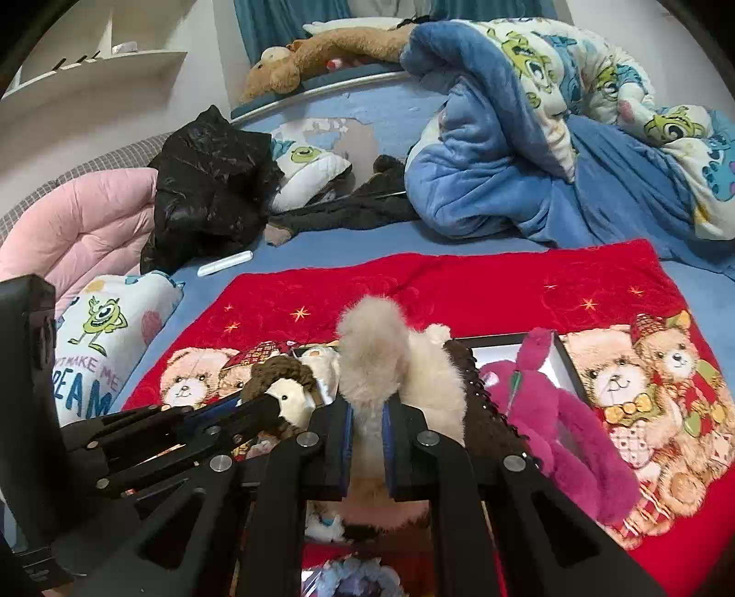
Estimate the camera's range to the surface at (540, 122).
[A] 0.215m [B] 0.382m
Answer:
[B]
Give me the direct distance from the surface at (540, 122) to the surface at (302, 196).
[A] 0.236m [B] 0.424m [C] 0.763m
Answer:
[C]
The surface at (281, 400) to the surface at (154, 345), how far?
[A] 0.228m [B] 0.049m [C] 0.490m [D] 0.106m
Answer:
[C]
